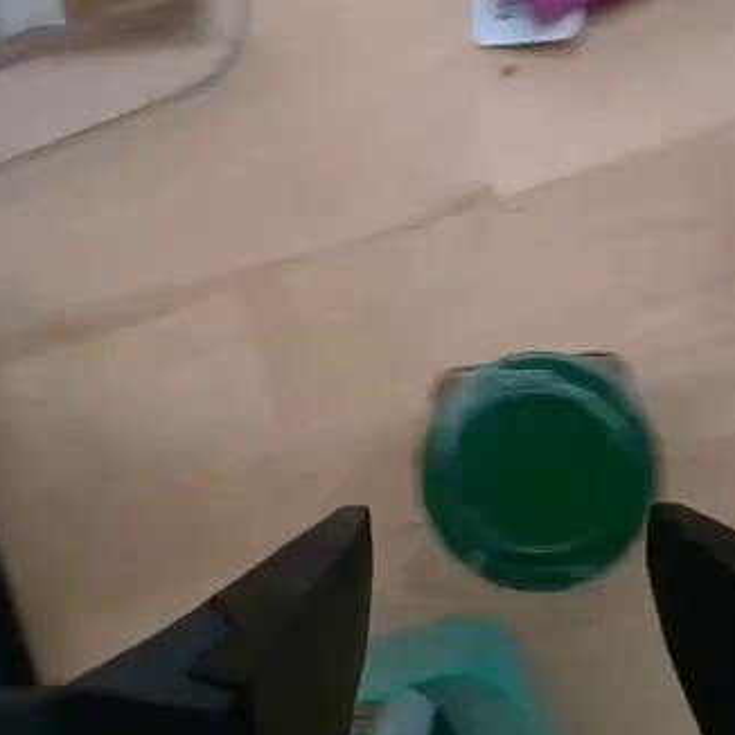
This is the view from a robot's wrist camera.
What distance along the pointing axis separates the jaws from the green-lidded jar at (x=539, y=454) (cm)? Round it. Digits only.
3
